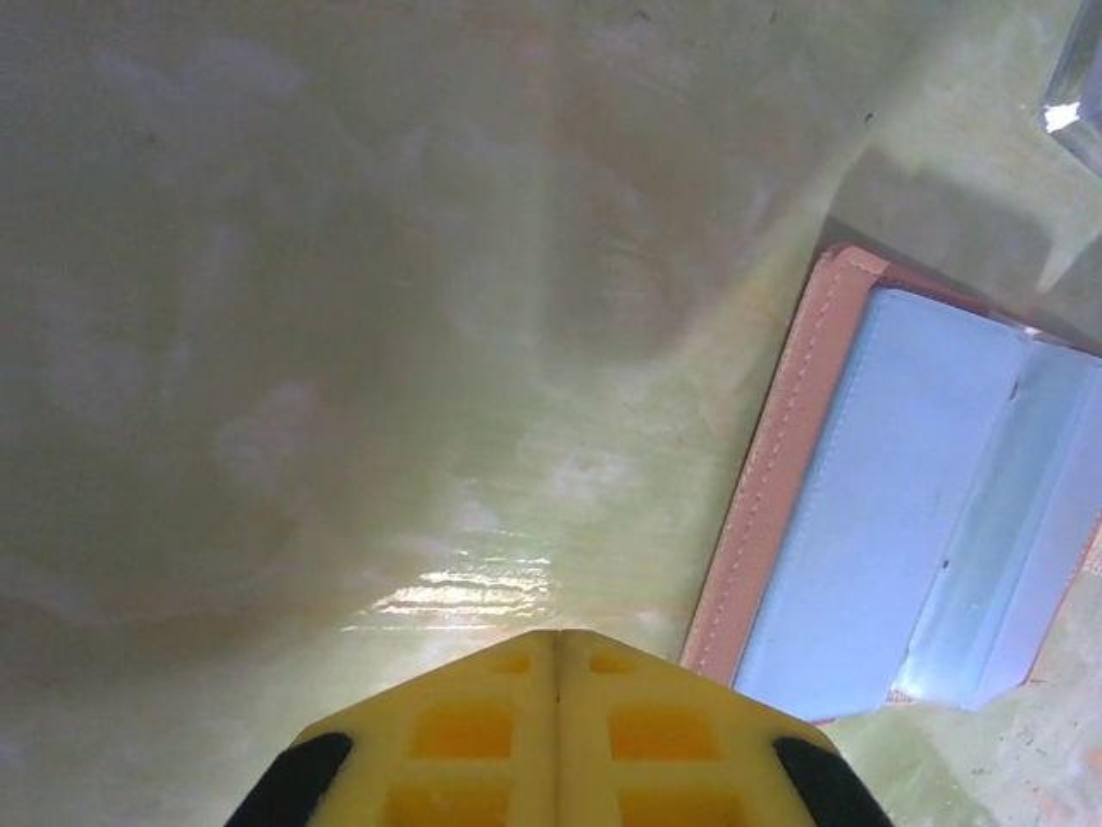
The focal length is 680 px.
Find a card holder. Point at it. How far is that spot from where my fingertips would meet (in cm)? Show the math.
Where the fingertips would meet: pixel (558, 624), depth ≈ 9.5 cm
Card holder: pixel (916, 507), depth ≈ 14.6 cm
Forward = object depth − fingertip depth = 14.6 − 9.5 = 5.1 cm
Right of the fingertips ≈ 7.9 cm
Down from the fingertips ≈ -0.9 cm
Total distance = √(forward² + right² + down²) = √(5.1² + 7.9² + (-0.9)²) = 9.4 cm
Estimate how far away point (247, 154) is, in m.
0.076
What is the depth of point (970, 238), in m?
0.145
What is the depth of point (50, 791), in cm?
8.7
